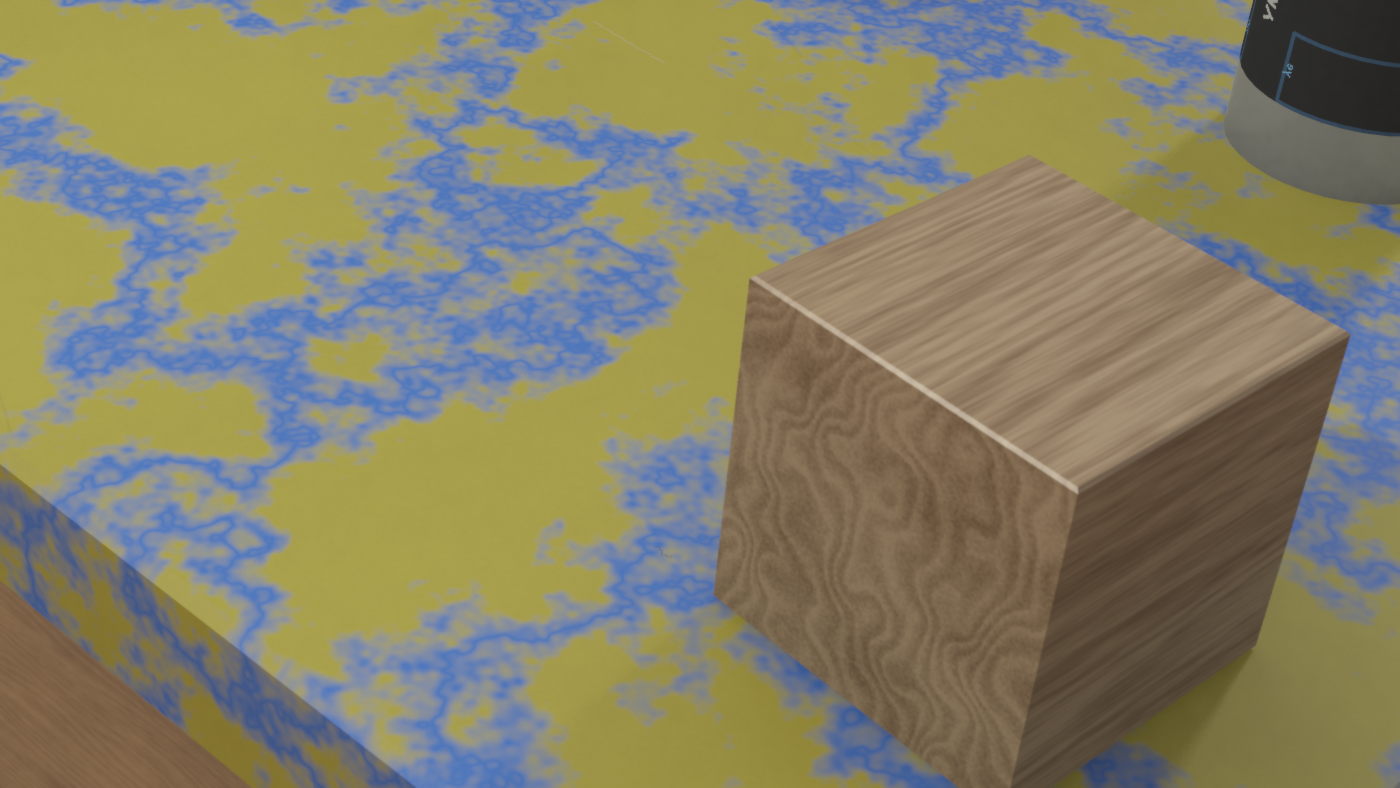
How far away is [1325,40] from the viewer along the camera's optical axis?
1.380 ft

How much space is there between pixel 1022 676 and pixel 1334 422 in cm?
11.8

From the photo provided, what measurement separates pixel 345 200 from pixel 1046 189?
143mm

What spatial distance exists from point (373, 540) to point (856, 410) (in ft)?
0.271

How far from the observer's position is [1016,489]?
0.271 meters

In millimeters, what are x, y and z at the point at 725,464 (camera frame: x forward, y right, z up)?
(353, 4, -11)

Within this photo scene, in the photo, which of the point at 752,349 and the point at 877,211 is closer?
the point at 752,349

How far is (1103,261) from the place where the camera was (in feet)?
0.998

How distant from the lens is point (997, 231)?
0.308 meters

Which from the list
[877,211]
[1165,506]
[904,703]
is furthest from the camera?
[877,211]

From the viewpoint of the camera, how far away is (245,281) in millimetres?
383

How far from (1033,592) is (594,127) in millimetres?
187

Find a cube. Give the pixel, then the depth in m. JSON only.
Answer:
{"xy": [1016, 469], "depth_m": 0.269}

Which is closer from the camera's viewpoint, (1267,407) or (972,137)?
(1267,407)

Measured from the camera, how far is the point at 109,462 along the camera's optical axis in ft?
1.118

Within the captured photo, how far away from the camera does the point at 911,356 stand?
0.282m

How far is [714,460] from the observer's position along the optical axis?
1.159 ft

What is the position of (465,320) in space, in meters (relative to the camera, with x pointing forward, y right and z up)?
(0.379, -0.039, 0.012)
